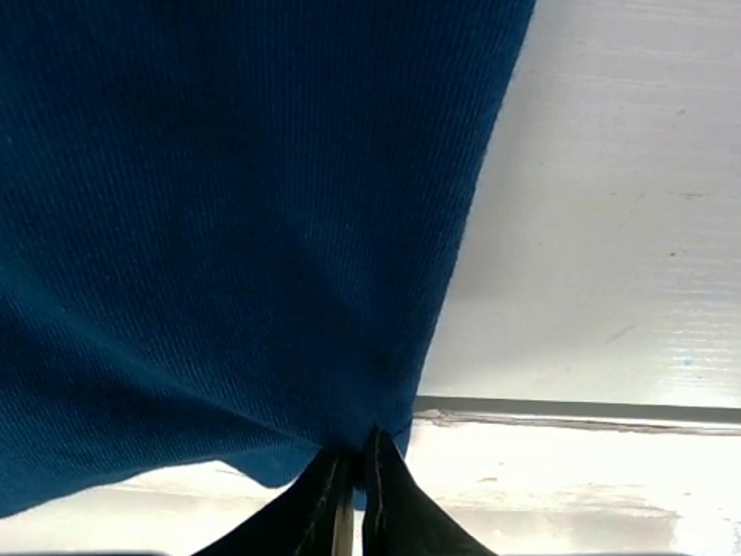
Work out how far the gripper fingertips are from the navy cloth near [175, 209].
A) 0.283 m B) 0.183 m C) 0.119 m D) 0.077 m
D

